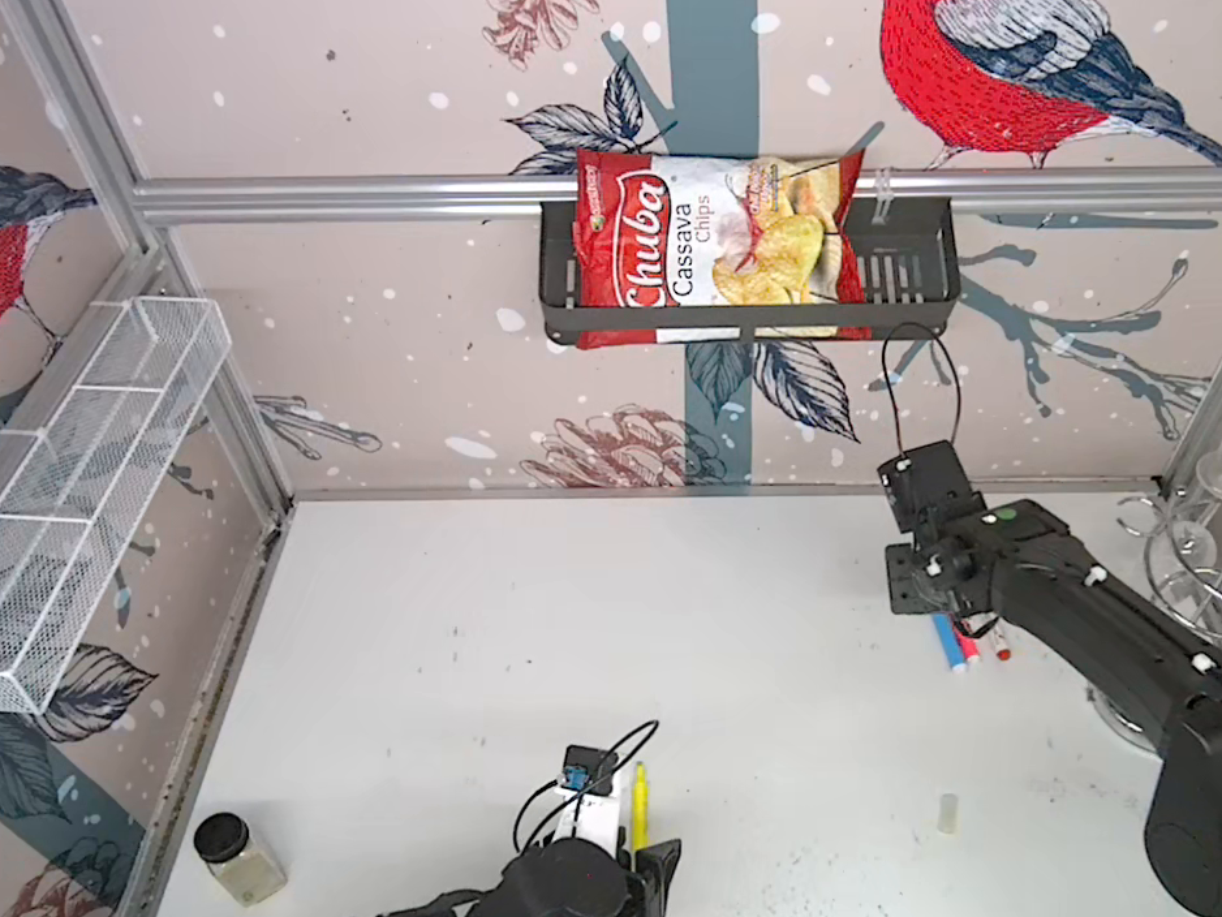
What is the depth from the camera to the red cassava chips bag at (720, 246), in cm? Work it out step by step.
Edge pixels: (716, 154), (723, 339)
Actual size ≈ 16.5 cm
Size in pixels = sqrt((723 - 716)^2 + (339 - 154)^2) = 185 px
Focal length ≈ 950 px
Distance = focal length * actual size / size in pixels = 950 * 16.5 / 185 = 84.7 cm
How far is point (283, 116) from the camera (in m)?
0.905
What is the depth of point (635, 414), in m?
1.201
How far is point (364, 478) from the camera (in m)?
1.257
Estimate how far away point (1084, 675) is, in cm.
60.2
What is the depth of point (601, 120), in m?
0.929
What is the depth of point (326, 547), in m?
1.205
